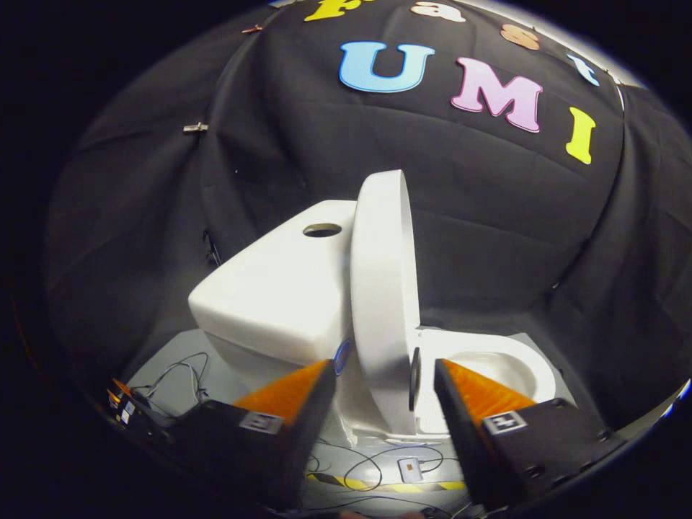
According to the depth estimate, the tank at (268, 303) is 17.1cm from the camera.
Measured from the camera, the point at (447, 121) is 58.1cm away.
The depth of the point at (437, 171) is 67.8cm.
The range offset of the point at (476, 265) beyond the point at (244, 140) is 12.4cm.
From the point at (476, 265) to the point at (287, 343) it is 88.6cm.
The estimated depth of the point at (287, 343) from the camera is 15.0cm.
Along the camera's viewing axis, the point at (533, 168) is 58.9cm out.
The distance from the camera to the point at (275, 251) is 25.2cm.
